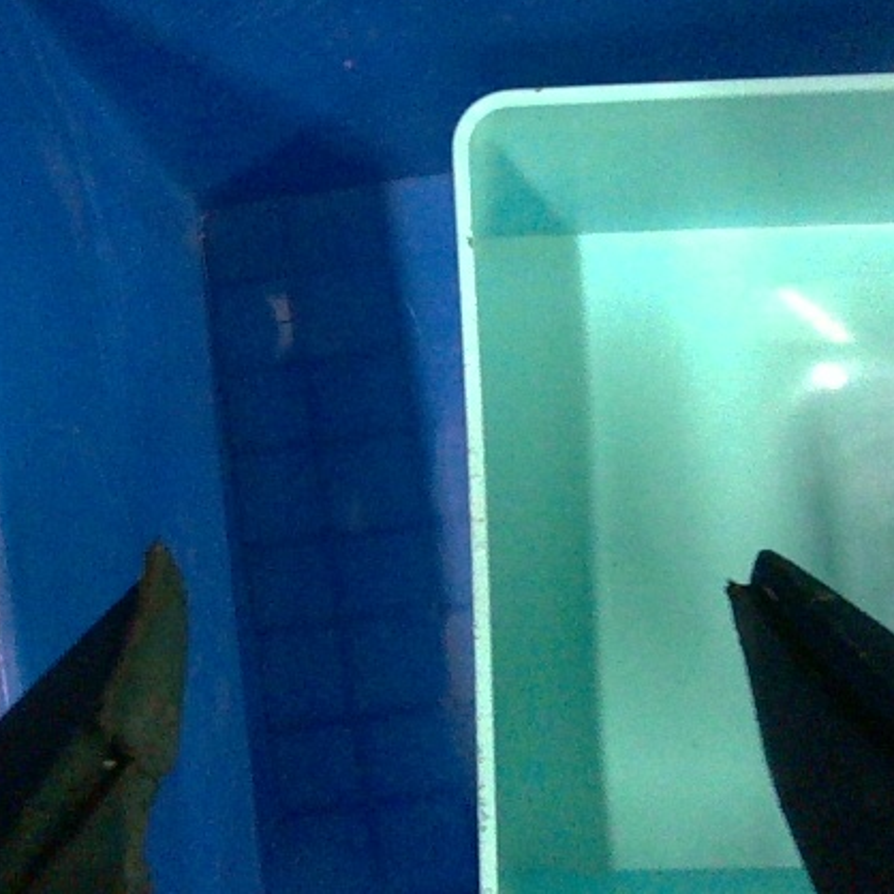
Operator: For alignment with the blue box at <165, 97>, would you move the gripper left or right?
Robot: Left.
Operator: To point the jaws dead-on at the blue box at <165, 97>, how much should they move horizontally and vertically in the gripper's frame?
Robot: Left: 0.068 metres / up: 0.021 metres.
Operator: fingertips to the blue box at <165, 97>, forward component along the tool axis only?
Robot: About 0.173 metres.
